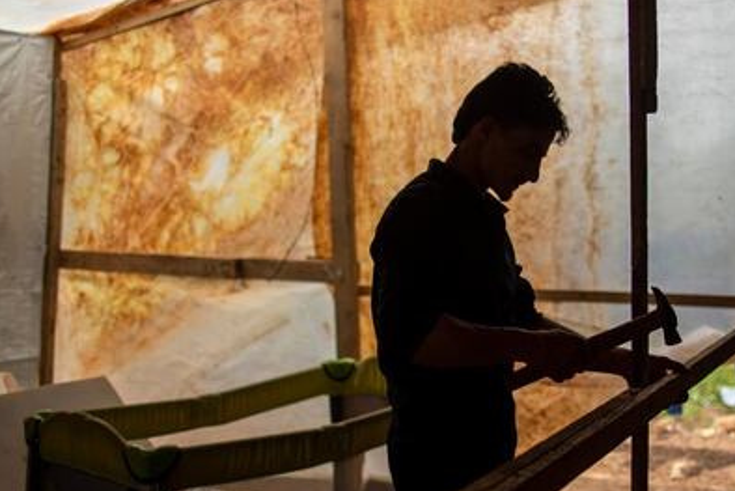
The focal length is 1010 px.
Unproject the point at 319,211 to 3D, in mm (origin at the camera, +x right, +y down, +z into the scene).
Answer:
(-269, -192, 5810)

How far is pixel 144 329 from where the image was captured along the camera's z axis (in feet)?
21.9

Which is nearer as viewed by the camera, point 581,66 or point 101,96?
point 581,66

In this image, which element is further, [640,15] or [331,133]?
[331,133]

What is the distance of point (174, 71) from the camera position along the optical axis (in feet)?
21.0

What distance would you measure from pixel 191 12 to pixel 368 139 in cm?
154

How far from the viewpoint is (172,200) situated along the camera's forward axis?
6504mm

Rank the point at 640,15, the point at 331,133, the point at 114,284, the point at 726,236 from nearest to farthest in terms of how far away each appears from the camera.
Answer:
the point at 640,15 → the point at 726,236 → the point at 331,133 → the point at 114,284

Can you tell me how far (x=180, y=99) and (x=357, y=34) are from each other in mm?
1381

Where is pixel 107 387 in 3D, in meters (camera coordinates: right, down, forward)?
(-1.34, 0.73, 5.28)

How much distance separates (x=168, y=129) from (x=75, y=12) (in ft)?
3.41

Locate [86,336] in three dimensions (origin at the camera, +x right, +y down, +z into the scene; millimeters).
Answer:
(-1934, 633, 7095)

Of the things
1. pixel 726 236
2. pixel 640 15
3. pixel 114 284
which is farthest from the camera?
pixel 114 284

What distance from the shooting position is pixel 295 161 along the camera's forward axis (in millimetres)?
5870

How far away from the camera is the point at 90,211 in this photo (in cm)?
708

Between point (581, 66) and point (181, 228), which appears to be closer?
point (581, 66)

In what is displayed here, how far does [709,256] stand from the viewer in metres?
4.69

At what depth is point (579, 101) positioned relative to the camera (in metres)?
4.99

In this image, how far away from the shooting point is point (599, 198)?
4.98m

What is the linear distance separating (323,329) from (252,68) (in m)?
1.61

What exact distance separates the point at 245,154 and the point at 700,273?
9.14 ft

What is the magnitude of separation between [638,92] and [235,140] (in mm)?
3990

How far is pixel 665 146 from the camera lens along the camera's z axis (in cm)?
476
